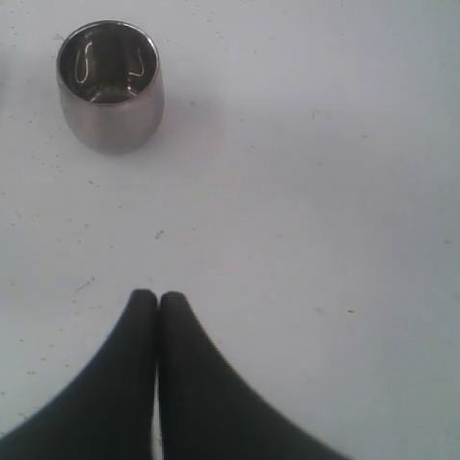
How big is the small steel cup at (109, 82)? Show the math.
Actual size: about 8.8 cm
Edges: (101, 21), (120, 152)
Apparent size = sqrt((120 - 101)^2 + (152 - 21)^2) = 132 px
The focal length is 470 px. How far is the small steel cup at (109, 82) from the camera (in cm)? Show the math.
Distance from the camera = focal length * actual size / apparent size = 470 * 8.8 / 132 = 31.3 cm
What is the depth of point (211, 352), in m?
0.09
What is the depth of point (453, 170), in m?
0.36
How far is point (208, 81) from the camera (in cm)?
39.4
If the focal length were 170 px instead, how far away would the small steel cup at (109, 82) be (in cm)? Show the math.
Distance from the camera = focal length * actual size / apparent size = 170 * 8.8 / 132 = 11.3 cm
